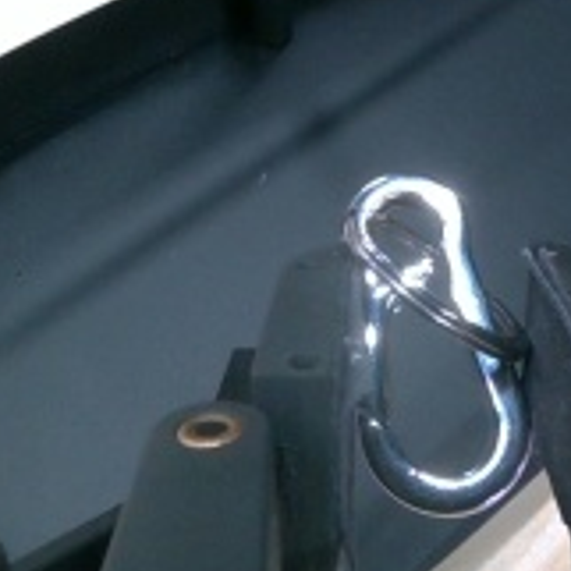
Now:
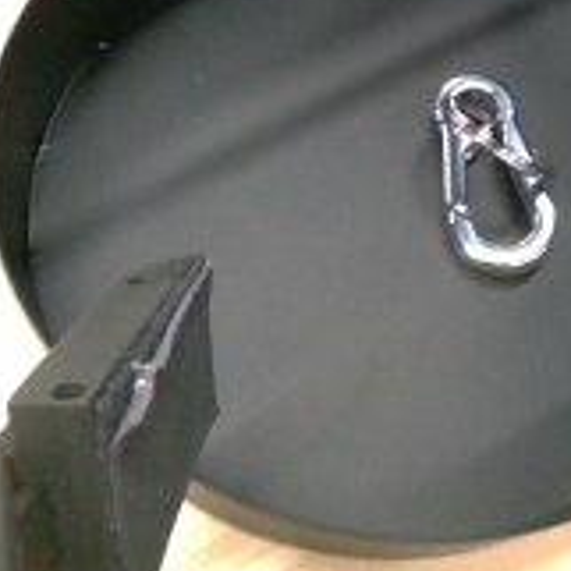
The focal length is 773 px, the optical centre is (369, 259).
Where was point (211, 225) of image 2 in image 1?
[36, 380]
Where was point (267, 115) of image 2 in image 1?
[87, 264]
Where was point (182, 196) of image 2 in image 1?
[9, 356]
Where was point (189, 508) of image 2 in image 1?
out of view
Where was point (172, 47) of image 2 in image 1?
out of view
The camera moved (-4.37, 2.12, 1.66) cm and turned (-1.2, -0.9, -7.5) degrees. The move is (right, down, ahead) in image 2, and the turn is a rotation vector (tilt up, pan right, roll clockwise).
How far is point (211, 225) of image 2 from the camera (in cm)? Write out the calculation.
In image 1: (36, 380)
Lens distortion: small
With the camera's turn undone = (36, 380) rotated by (1.2, 0.9, 7.5) degrees = (39, 320)
Shift in x = 39 - 211 = -172 px
Pixels from centre = 39 - 369 = -330 px
Depth = (focal length * move right - pixels from centre * move ahead) / shift = (773 * (-4.37) - (-330) * 1.66) / (-172) = (-3378.01 - (-547.8)) / (-172) = -2830.21 / (-172) = 16.5 cm
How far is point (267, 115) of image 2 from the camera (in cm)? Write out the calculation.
In image 1: (87, 264)
Lens distortion: small
With the camera's turn undone = (87, 264) rotated by (1.2, 0.9, 7.5) degrees = (103, 212)
Shift in x = 103 - 267 = -164 px
Pixels from centre = 103 - 369 = -266 px
Depth = (focal length * move right - pixels from centre * move ahead) / shift = (773 * (-4.37) - (-266) * 1.66) / (-164) = (-3378.01 - (-441.56)) / (-164) = -2936.45 / (-164) = 17.9 cm
